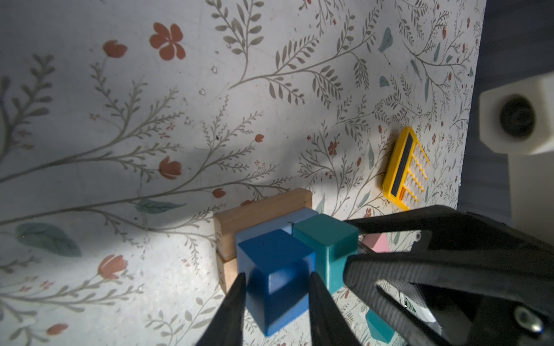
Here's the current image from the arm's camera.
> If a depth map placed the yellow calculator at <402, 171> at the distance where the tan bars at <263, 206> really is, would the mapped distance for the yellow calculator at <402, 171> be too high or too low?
too low
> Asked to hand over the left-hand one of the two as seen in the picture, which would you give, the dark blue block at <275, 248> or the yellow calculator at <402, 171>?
the dark blue block
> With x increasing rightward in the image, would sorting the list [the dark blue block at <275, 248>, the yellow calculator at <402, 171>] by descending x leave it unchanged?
no
